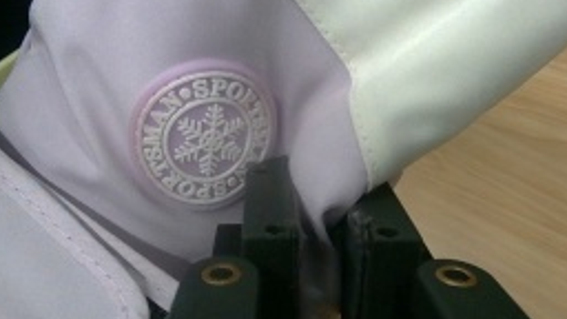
How wide does the hand have to open to take the round embossed badge at (207,118)? I need it in centimeters. Return JSON. -> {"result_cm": 2}
Report the depth value at the round embossed badge at (207,118). I need it in centimeters. Return JSON. -> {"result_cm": 8}
